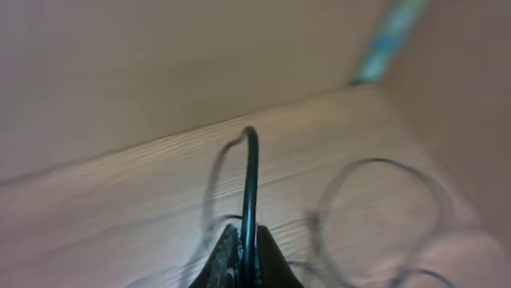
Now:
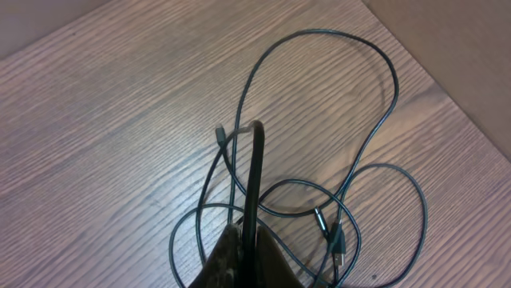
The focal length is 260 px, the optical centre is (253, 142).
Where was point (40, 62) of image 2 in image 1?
[196, 141]
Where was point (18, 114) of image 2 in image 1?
[176, 169]
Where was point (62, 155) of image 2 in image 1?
[196, 202]
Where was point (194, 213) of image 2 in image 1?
hidden
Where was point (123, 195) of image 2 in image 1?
hidden
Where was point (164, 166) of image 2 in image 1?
hidden
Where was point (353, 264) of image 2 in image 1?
out of view
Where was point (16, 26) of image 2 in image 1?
[193, 121]
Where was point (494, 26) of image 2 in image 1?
out of view
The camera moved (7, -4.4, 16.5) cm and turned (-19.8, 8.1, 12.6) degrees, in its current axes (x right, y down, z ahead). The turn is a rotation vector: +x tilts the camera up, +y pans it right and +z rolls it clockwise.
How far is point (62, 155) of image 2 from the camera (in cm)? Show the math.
In image 1: (196, 202)
Lens distortion: small
With the camera's turn undone = (196, 202) rotated by (19.8, -8.1, -12.6) degrees = (163, 127)
Parallax in x = 163 - 62 = 101 px
Pixels from centre = 163 - 253 = -90 px
Depth = (focal length × move right - pixels from centre × move ahead) / parallax = (260 × 7 - (-90) × 16.5) / 101 = (1820 - (-1485)) / 101 = 3305 / 101 = 32.7 cm
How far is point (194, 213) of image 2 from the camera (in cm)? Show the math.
In image 1: hidden, so can't triangulate
Estimated depth ≈ 31.7 cm
